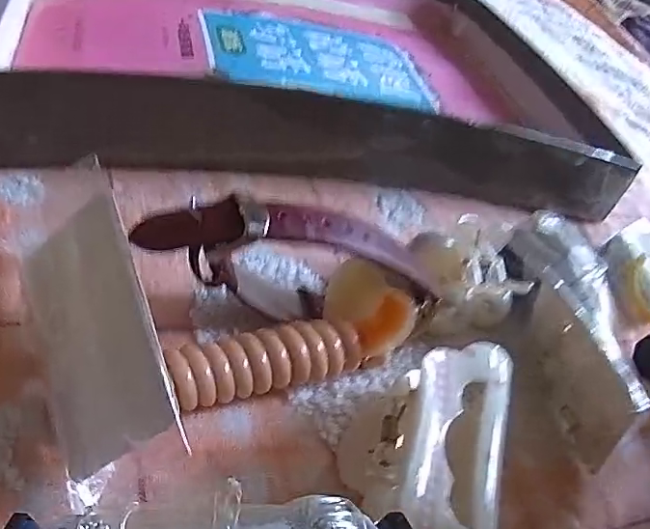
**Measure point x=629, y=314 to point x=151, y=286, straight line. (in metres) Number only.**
0.215

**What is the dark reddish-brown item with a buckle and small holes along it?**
A buckled strap

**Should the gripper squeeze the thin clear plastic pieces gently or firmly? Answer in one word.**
Gently

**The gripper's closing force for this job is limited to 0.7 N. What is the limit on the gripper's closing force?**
The closing force is limited to 0.7 N.

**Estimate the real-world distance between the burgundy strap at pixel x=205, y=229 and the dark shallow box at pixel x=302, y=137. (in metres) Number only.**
0.084

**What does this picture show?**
A cluttered patterned surface holds a dark-sided shallow box with pink and blue inside, a burgundy buckled strap, a beige ridged coil-like object and several clear or whitish plastic pieces.

